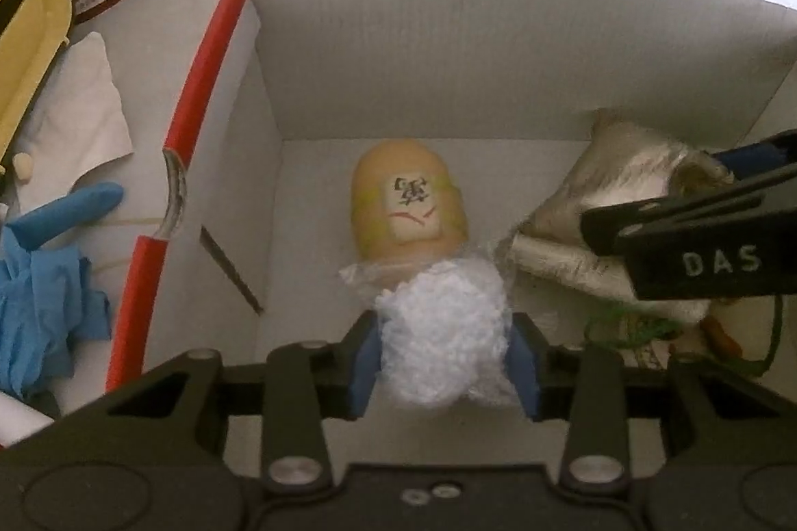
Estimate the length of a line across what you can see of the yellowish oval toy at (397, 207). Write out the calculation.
True size ≈ 4.5 cm
Opposite edges: (350, 230), (453, 181)
Apparent size = √((453 − 350)² + (230 − 181)²) = 114 px
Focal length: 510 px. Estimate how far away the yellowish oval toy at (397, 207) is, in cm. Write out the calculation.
Depth = focal length × true size / apparent size = 510 × 4.5 / 114 = 20.1 cm
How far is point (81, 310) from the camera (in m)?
0.185
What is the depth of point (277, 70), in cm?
21.4
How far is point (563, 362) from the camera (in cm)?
10.1
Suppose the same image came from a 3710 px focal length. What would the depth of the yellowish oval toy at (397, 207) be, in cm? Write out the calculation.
Depth = focal length × true size / apparent size = 3710 × 4.5 / 114 = 146.4 cm
